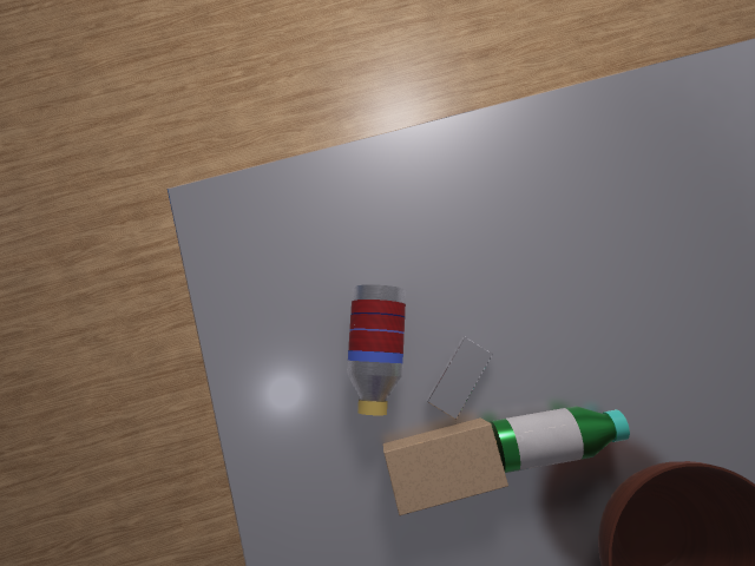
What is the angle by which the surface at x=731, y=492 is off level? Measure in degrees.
66
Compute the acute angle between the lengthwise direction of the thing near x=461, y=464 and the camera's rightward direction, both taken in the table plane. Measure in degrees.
14
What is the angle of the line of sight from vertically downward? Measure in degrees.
10
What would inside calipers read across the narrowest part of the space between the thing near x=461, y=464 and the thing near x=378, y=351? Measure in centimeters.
3.2
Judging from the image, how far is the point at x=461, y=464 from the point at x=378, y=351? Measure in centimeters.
13.5
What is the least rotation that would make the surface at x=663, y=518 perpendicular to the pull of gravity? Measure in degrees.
0
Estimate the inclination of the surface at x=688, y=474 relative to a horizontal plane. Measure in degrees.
58
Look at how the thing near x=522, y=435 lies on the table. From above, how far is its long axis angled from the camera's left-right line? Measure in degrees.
10
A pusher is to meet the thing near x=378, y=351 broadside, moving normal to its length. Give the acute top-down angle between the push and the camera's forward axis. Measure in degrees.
87
